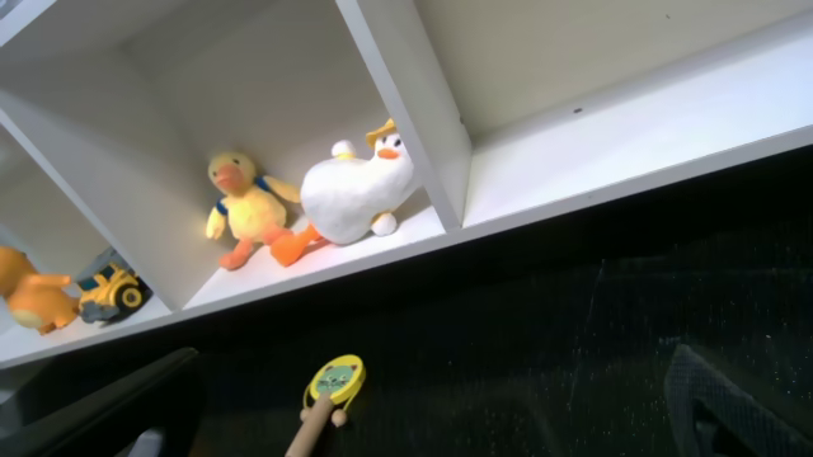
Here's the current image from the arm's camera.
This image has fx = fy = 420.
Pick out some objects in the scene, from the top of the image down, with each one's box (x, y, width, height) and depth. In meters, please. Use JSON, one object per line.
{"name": "white shelf", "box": [464, 15, 349, 216], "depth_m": 0.288}
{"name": "white duck plush toy", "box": [272, 119, 146, 146], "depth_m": 0.344}
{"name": "yellow duck plush toy", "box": [206, 152, 94, 118], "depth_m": 0.457}
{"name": "white shelf", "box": [183, 190, 262, 124], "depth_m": 0.403}
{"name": "orange plush toy", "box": [0, 246, 79, 88], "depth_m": 0.552}
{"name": "yellow toy truck", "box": [75, 248, 76, 76], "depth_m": 0.473}
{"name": "white shelf", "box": [0, 297, 173, 72], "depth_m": 0.600}
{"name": "yellow rattle drum", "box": [286, 354, 80, 103], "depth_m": 0.340}

